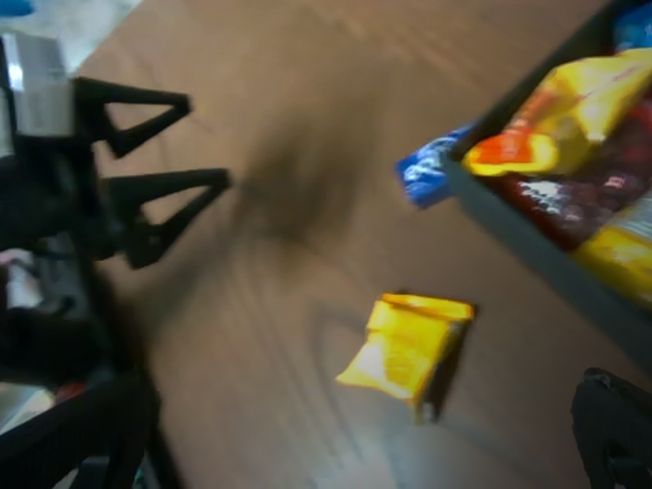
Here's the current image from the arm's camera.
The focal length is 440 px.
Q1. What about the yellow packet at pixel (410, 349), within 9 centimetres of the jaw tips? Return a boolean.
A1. False

